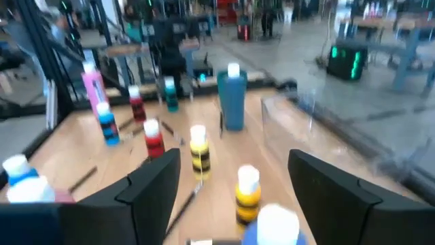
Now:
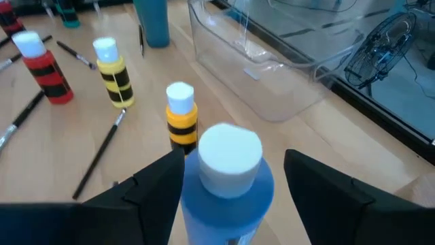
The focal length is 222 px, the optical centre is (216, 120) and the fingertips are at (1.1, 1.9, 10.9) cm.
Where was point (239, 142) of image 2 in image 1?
[283, 220]
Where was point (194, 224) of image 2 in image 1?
out of view
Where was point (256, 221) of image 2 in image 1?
out of view
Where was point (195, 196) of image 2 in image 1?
out of view
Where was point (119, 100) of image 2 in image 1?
[199, 173]
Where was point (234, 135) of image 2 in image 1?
[280, 215]
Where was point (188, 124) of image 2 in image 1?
[252, 202]
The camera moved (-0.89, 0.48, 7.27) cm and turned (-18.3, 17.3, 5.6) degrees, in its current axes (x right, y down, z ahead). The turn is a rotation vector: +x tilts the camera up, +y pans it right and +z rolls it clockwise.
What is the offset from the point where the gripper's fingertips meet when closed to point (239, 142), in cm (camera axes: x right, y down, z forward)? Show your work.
In image 1: (283, 220)
Lens distortion: small
Corrected for the turn = (283, 220) rotated by (18.3, -17.3, -5.6) degrees = (216, 137)
Shift in x = 216 - 239 = -23 px
Pixels from centre = 216 - 216 = 0 px
Depth = (focal length × move right - pixels from centre × move ahead) / shift = (222 × (-0.89) - 0 × 7.27) / (-23) = (-197.58 - 0) / (-23) = -197.58 / (-23) = 8.6 cm
Right of the camera = (x - centre x) × depth / focal length = (239 - 216) × 8.6 / 222 = 0.9 cm
Down from the camera = (y - centre y) × depth / focal length = (142 - 120) × 8.6 / 222 = 0.9 cm
Offset = (right, down, depth) - fingertips = (0.9, 0.9, 8.6) - (1.1, 1.9, 10.9) = (-0.2, -1.0, -2.3) cm
Between the fingers? maybe
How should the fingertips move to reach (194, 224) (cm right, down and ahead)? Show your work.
In image 1: out of view, so can't triangulate
Depth by eye ≈ 10.0 cm
Right of the camera = (x - centre x) × depth / focal length = (194 - 216) × 10.0 / 222 = -1.0 cm
Down from the camera = (y - centre y) × depth / focal length = (224 - 120) × 10.0 / 222 = 4.7 cm
Offset = (right, down, depth) - fingertips = (-1.0, 4.7, 10.0) - (1.1, 1.9, 10.9) = (-2.1, 2.8, -0.9) cm
Between the fingers? no
